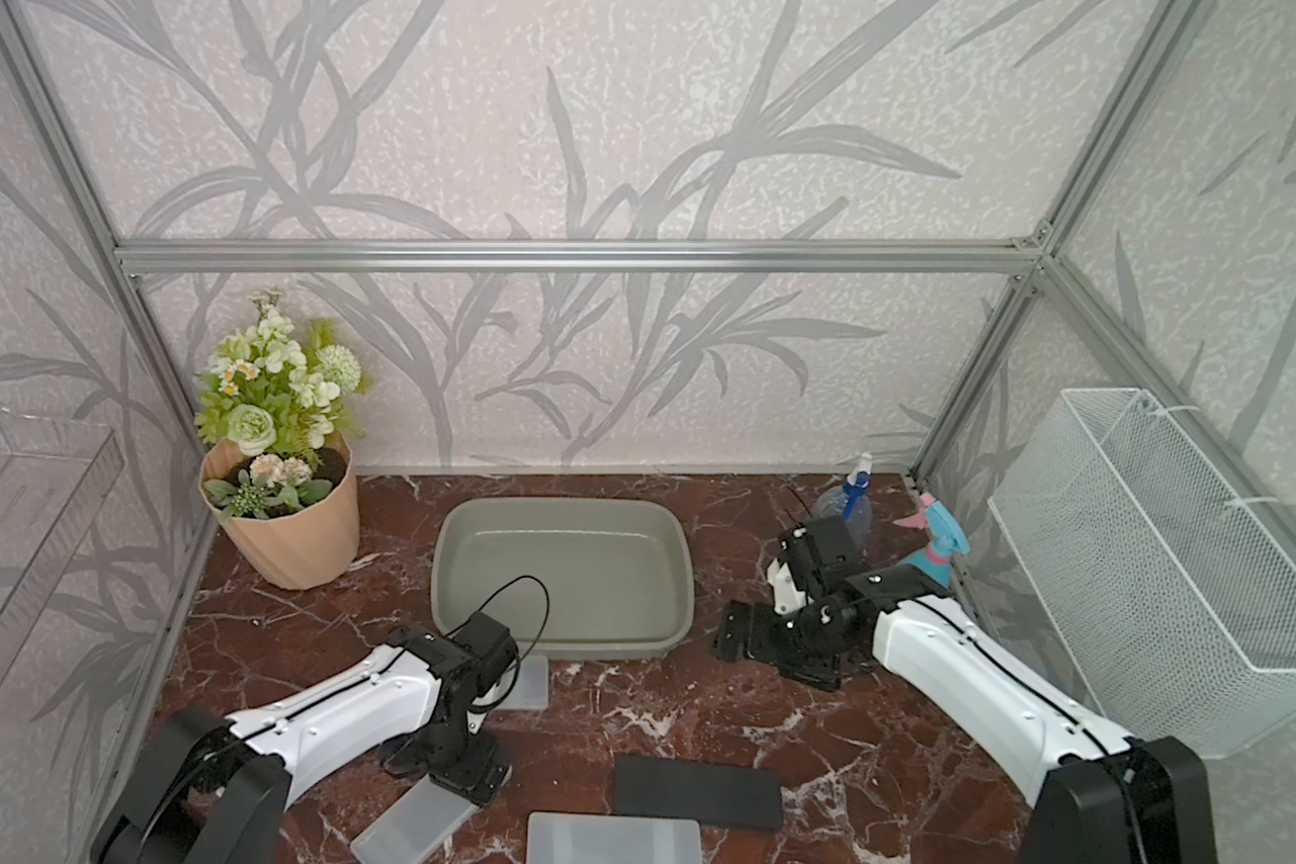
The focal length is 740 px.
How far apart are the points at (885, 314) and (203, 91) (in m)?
0.919
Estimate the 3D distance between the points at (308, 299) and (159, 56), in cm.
31.2
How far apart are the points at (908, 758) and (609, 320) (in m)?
0.699
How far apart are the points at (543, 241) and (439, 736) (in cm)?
63.6
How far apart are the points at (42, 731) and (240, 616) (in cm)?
27.1
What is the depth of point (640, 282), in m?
1.019
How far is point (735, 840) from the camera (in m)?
0.856
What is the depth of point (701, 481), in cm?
121.8
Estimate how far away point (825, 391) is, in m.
1.170
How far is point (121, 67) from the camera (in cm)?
80.9
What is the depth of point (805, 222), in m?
0.961
